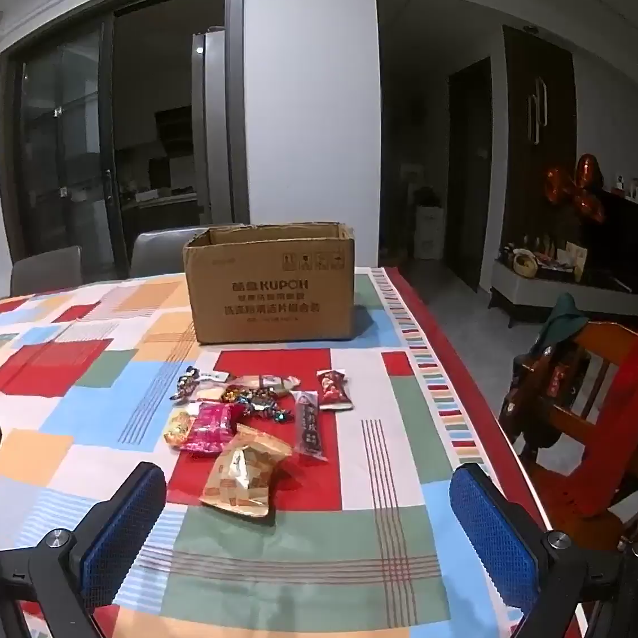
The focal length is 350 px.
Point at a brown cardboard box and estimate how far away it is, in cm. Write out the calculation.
Location: (257, 281)
Edges: (188, 285), (353, 279)
Size in pixels = √((353 − 188)² + (285 − 279)²) = 165 px
Actual size ≈ 22.7 cm
Depth = focal length × actual size ÷ size in pixels = 350 × 22.7 ÷ 165 = 48.2 cm
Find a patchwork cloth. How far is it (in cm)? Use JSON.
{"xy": [366, 594], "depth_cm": 20.1}
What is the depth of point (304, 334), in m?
0.500
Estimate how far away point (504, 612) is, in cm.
16.9
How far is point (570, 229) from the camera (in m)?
1.962
